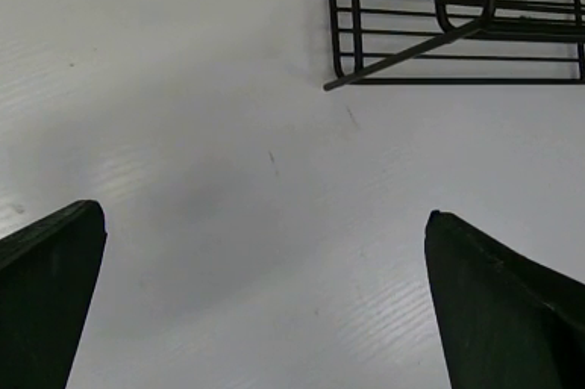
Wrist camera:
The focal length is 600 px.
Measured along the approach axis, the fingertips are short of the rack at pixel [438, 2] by 15 centimetres.
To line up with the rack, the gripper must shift right.
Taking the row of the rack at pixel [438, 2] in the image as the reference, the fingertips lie below it.
